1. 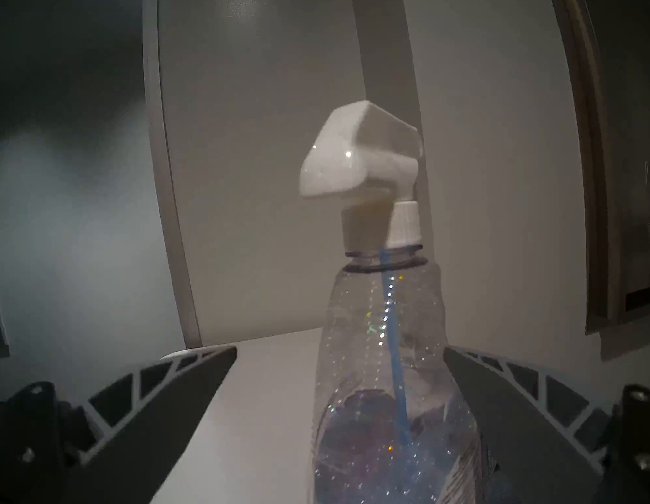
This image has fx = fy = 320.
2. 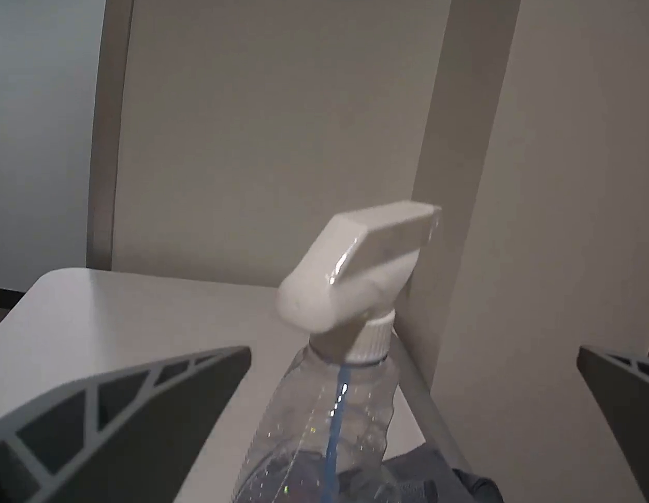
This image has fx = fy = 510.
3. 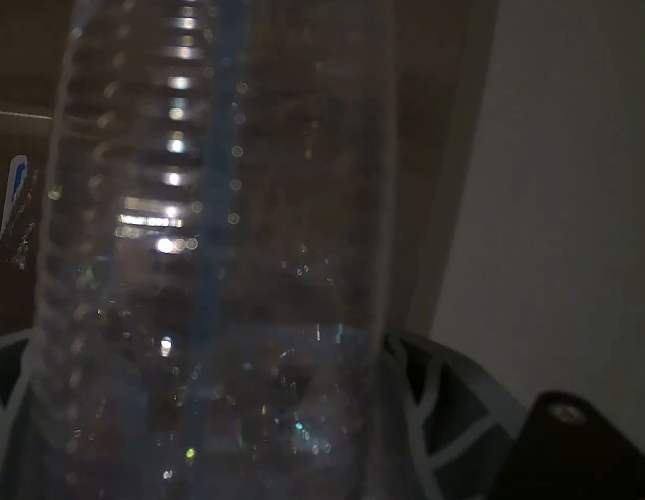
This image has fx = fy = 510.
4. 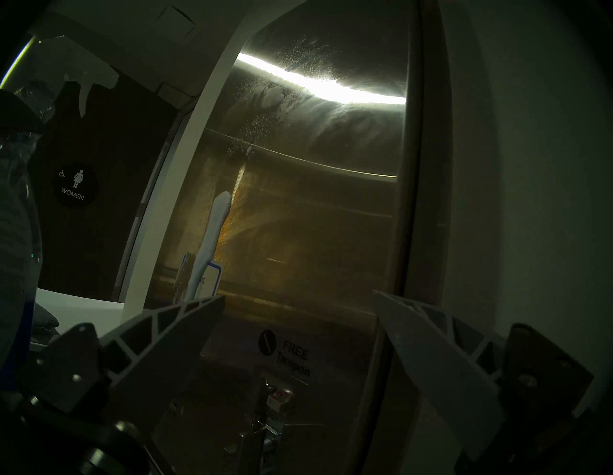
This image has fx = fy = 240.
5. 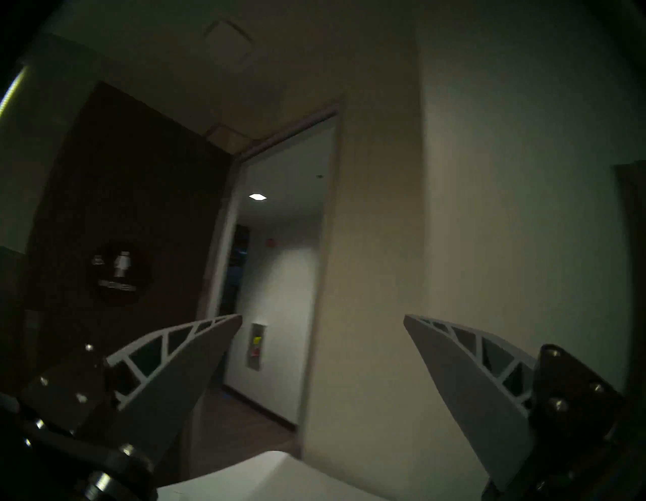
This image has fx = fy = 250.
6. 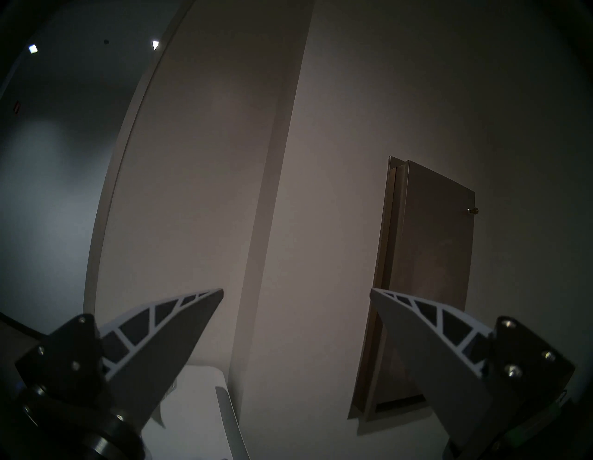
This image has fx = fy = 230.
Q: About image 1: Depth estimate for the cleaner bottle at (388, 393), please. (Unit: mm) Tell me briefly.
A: 112 mm from the camera.
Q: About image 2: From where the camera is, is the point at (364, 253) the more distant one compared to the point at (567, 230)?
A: no
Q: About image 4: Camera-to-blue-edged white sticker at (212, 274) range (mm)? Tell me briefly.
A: Somewhere near 208 mm.
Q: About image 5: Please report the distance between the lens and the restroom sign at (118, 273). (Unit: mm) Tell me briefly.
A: I'd say 1040 mm.
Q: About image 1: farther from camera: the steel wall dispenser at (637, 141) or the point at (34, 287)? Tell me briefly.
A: My answer is the point at (34, 287).
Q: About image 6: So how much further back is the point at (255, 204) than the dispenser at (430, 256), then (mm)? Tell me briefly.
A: Depth difference is 169 mm.
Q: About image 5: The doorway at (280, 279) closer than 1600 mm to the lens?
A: no
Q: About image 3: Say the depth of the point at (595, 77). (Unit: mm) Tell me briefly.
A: I'd say 370 mm.
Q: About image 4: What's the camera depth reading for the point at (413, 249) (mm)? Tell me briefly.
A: Somewhere near 162 mm.
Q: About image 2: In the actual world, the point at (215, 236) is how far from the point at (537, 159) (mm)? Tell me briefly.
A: Around 490 mm.
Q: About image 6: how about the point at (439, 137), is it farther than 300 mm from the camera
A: yes
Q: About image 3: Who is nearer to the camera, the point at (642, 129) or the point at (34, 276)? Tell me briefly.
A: It looks like the point at (34, 276) is nearer.
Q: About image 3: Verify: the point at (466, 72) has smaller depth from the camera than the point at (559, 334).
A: yes
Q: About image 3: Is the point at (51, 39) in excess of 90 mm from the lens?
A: yes
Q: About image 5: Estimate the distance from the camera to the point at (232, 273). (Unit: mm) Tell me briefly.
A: 4011 mm, roughly.
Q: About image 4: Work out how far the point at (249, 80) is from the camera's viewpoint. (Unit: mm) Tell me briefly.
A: The point at (249, 80) sits about 296 mm away.
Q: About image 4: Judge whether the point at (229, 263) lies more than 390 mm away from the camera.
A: no
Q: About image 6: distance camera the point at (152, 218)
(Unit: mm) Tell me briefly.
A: About 633 mm.
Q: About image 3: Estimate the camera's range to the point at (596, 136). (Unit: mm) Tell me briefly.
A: 384 mm from the camera.
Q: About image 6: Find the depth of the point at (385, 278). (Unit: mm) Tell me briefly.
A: About 540 mm.
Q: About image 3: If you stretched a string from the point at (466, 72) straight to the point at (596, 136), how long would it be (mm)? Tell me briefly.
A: Around 121 mm.
